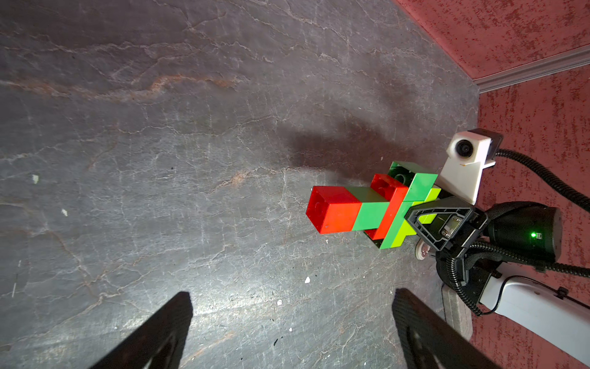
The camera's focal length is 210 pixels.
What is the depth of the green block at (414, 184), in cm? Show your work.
Real size ≈ 4.9 cm
Opposite edges: (388, 172), (429, 191)
Apparent size = √((429 − 388)² + (191 − 172)²) = 45 px
Distance = focal length × real size / apparent size = 210 × 4.9 / 45 = 22.9 cm
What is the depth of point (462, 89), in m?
0.57
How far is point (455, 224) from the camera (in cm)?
25.2
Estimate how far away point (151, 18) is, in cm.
19.2
